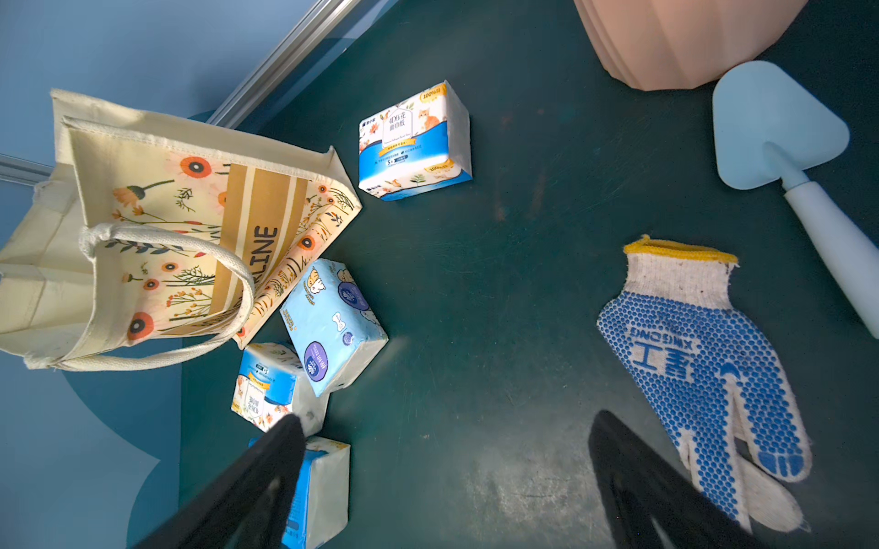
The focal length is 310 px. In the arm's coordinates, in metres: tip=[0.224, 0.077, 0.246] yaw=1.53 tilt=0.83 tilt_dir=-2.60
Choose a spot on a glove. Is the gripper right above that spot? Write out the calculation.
Glove: pixel (704, 371)
Where the gripper would land: (568, 364)
Error right in the picture: about 0.100 m
Error up in the picture: about 0.002 m
Picture right, in the arm's axes = (cos(yaw), sin(yaw)) = (cos(1.53), sin(1.53)) = (0.041, 0.999)
Picture up, in the arm's axes = (-sin(yaw), cos(yaw)) = (-0.999, 0.041)
Move = error right * picture right + error up * picture up = 0.100 * (0.041, 0.999) + 0.002 * (-0.999, 0.041) = (0.002, 0.100) m
Target = tip + move = (0.224, 0.077) + (0.002, 0.100) = (0.226, 0.177) m
Distance to move = sqrt(0.002^2 + 0.100^2) = 0.100 m
Lined up (within 0.02 m)? 0.100 >= 0.02, so no
